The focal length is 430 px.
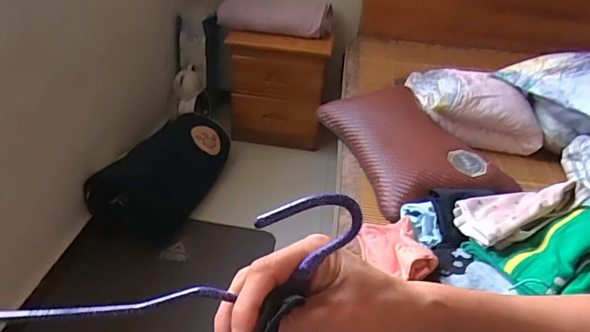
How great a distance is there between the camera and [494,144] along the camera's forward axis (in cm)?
111.3

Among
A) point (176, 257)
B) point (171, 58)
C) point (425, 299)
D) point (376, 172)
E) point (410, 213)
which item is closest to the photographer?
point (425, 299)

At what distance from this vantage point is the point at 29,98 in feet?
6.010

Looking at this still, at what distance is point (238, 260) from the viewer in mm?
1458

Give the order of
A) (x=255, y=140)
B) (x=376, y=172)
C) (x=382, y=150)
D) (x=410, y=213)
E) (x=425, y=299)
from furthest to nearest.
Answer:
(x=255, y=140) > (x=382, y=150) > (x=376, y=172) > (x=410, y=213) > (x=425, y=299)

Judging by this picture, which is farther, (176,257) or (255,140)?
(255,140)

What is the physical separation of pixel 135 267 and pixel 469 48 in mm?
1586

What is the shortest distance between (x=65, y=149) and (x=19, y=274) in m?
0.730

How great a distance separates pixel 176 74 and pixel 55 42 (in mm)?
463

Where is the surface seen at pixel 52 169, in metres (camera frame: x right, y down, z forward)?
(-1.165, 0.018, 2.080)

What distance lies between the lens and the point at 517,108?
3.472ft

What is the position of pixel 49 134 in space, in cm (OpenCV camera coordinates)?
(-111.5, -14.1, 197.1)

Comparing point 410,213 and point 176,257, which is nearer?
point 410,213

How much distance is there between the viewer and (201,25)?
1839 mm

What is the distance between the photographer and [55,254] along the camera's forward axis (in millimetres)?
2345

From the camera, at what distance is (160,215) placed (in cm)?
143.0

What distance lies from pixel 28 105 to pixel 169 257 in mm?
1018

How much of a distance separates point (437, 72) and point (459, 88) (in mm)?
207

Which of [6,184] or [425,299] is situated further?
[6,184]

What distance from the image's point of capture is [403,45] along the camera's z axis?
1.713 meters

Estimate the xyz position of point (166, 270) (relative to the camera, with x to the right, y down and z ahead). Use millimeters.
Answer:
(-408, 330, 1372)

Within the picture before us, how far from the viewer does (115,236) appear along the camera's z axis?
4.391ft

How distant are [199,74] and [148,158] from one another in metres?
0.526
